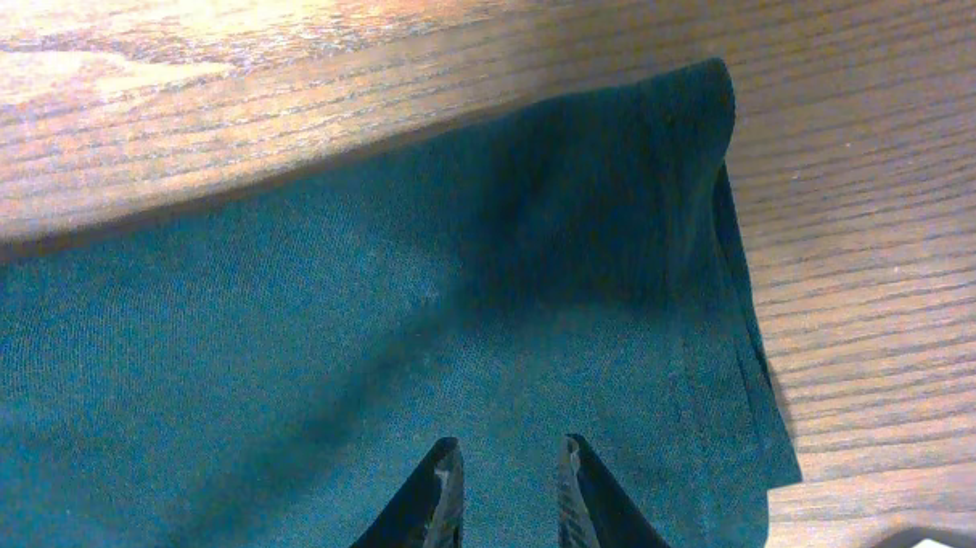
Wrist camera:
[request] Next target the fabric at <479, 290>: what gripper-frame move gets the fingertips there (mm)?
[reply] 9 mm to the left; 6 mm up; 68 mm forward
